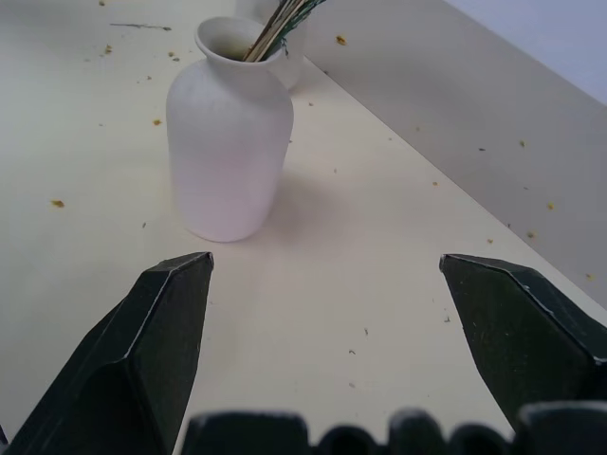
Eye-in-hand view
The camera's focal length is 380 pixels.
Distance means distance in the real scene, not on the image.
How far is pixel 160,307 to pixel 197,226? Answer in a sentence.
=> I'd say 20.6 cm.
How far is pixel 83,342 to pixel 191,215? Answer in a sentence.
=> I'd say 20.7 cm.
How far is pixel 254,118 to pixel 195,71? Answer in a sentence.
=> I'd say 4.1 cm.
What depth would a depth sensor at the camera report for pixel 83,342? Answer in a sentence.
=> Pixel 83,342 sits about 6.2 cm away.
